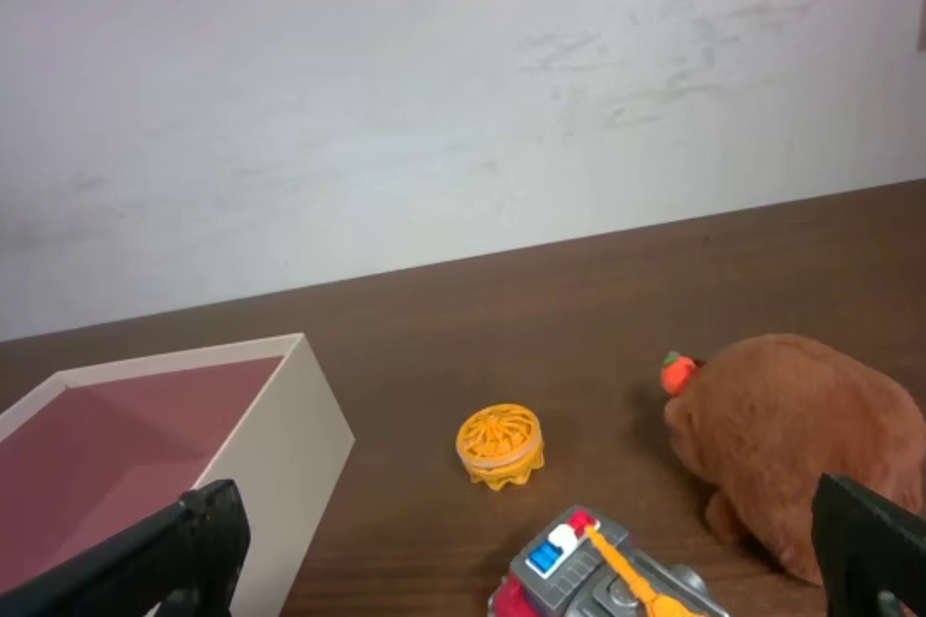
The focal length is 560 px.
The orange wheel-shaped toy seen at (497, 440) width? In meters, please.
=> 0.049 m
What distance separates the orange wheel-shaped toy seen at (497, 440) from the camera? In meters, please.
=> 0.326 m
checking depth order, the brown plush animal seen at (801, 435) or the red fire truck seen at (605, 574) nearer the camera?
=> the red fire truck
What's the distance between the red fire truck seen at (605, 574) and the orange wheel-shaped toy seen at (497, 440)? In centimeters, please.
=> 14.2 cm
